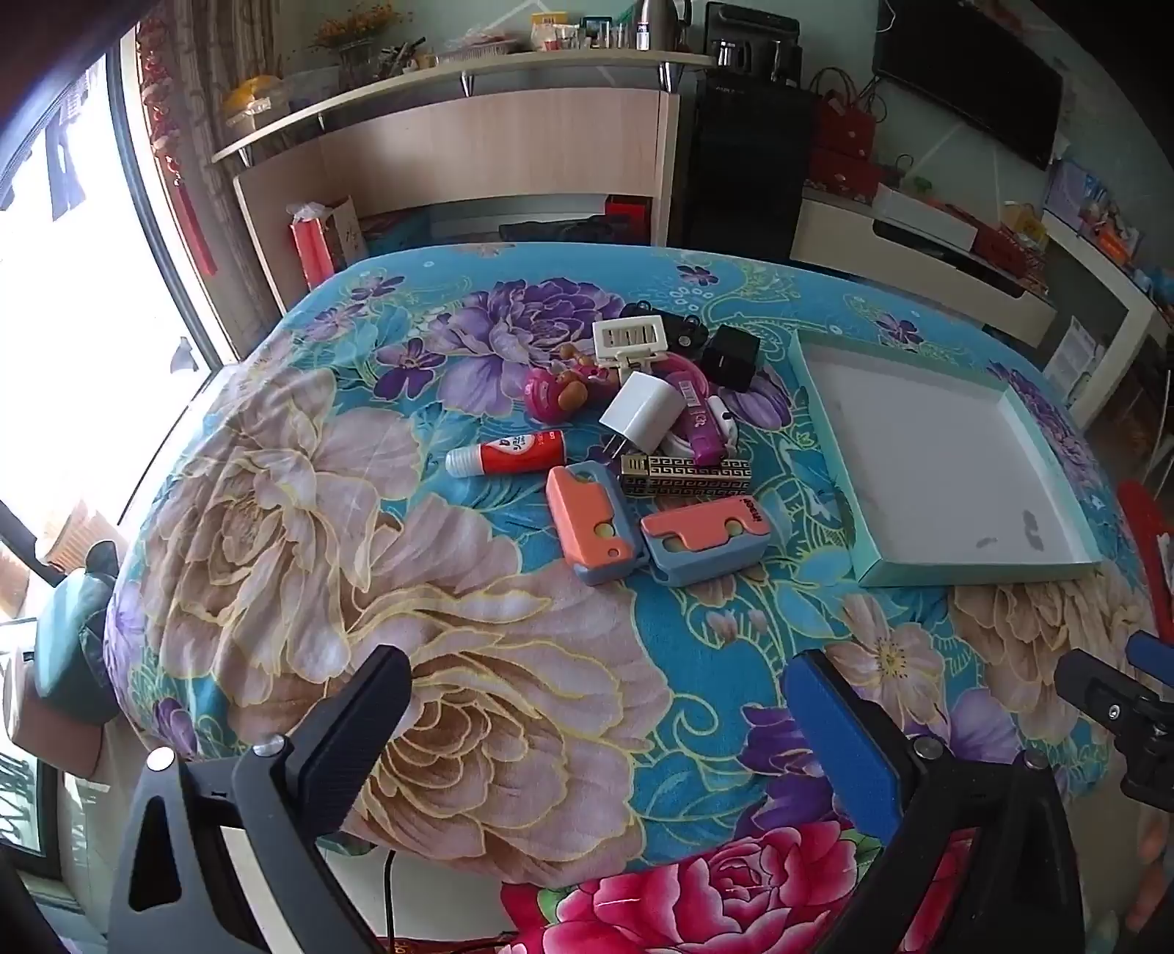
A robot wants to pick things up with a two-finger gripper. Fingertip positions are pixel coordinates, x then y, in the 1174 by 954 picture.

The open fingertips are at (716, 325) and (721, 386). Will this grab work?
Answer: Yes

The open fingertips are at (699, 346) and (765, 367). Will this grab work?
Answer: Yes

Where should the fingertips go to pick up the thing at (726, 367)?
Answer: [[699, 345], [767, 367]]

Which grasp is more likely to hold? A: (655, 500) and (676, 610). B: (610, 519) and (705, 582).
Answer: A

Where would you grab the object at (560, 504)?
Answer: [[654, 501], [659, 603]]

